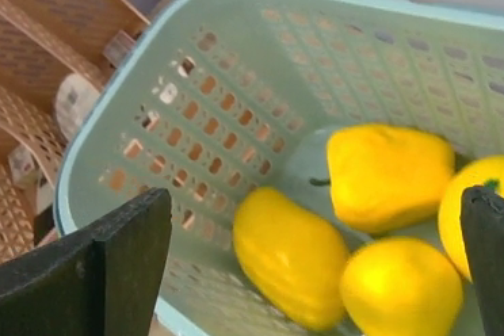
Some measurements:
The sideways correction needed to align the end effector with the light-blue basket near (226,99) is 66 millimetres to the left.
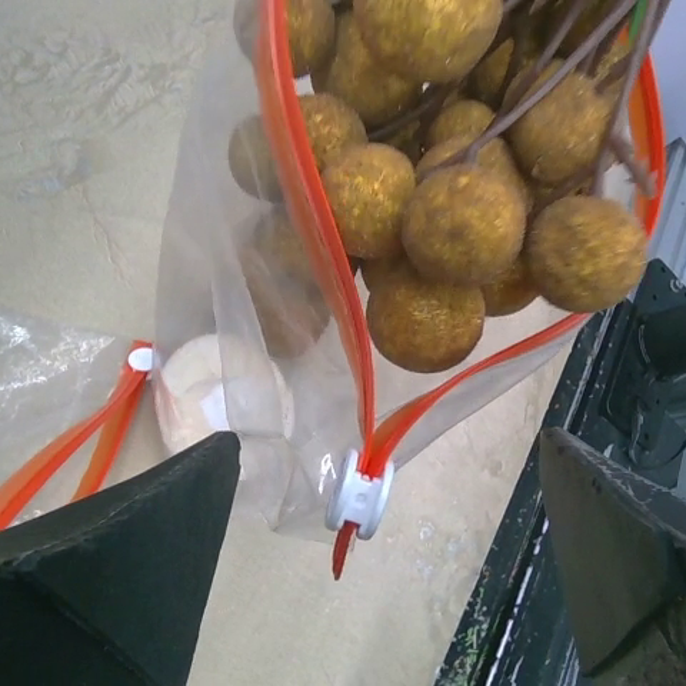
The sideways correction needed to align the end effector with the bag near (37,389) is 180 millimetres to the left.
